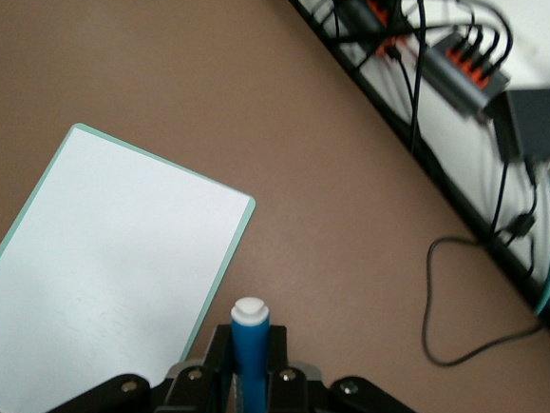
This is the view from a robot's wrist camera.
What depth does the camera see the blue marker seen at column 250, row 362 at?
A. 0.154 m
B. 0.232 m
A
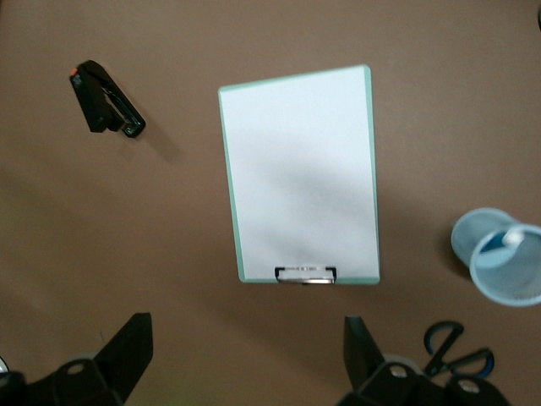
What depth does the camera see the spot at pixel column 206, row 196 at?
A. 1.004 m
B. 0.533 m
B
